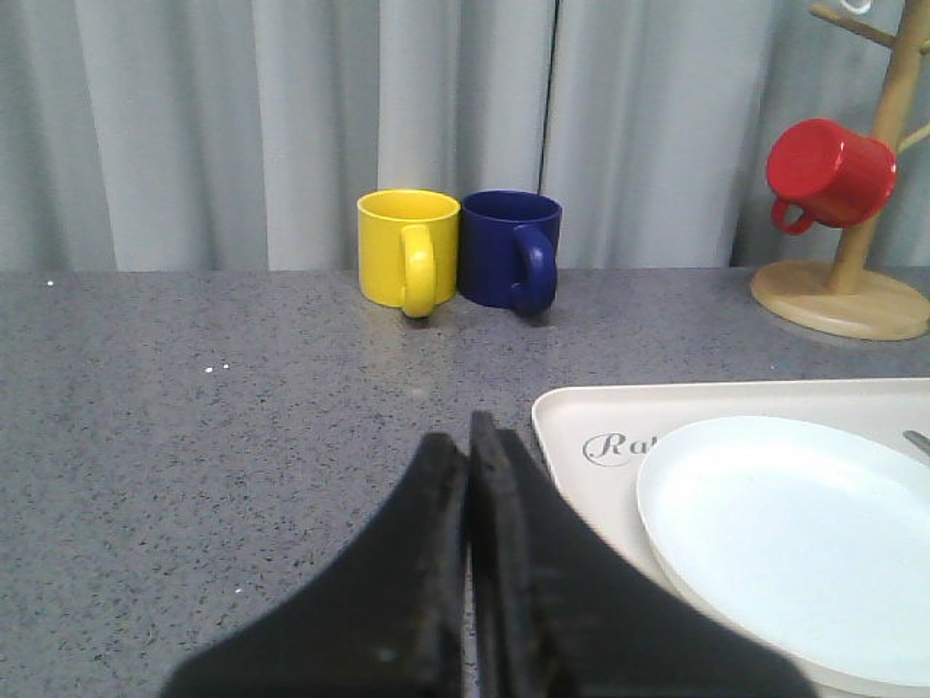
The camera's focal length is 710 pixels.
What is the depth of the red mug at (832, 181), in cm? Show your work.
Real size ≈ 8.6 cm
Edges: (824, 120), (839, 227)
Size in the image = √((839 − 824)² + (227 − 120)²) = 108 px
Depth = focal length × real size ÷ size in the image = 710 × 8.6 ÷ 108 = 56.5 cm
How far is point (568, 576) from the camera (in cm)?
7.5
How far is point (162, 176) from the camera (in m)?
0.64
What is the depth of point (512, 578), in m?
0.08
